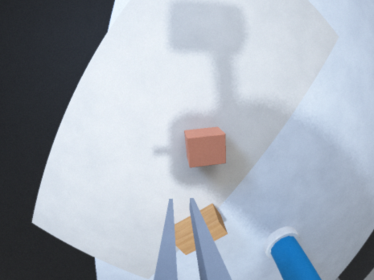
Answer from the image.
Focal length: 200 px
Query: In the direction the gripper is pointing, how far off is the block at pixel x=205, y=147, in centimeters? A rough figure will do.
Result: 11 cm
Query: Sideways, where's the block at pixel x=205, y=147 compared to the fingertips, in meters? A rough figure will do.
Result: Right by 0.04 m
